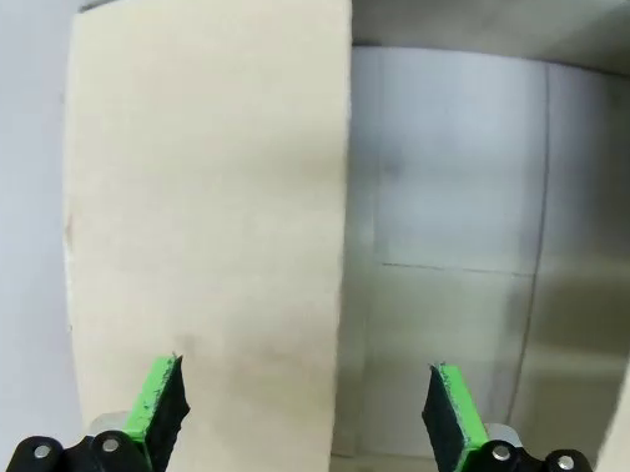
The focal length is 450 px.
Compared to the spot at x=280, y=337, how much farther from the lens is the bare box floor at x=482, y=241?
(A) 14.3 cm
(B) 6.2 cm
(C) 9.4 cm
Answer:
B
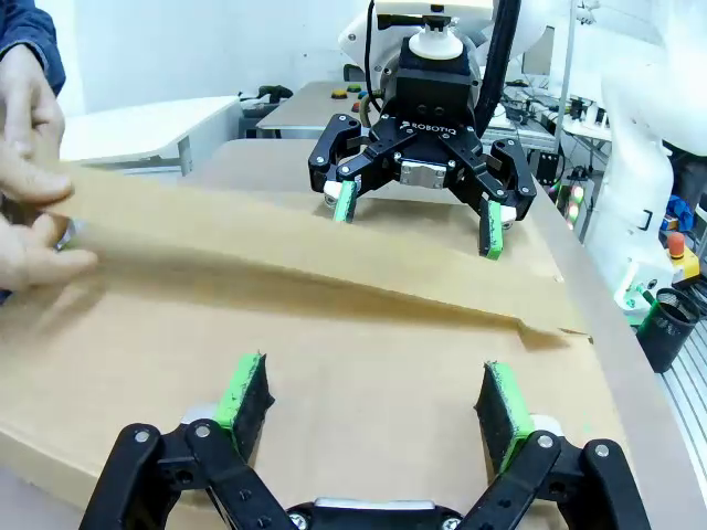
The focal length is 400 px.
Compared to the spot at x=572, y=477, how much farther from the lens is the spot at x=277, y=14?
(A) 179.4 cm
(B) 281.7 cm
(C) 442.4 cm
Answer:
B
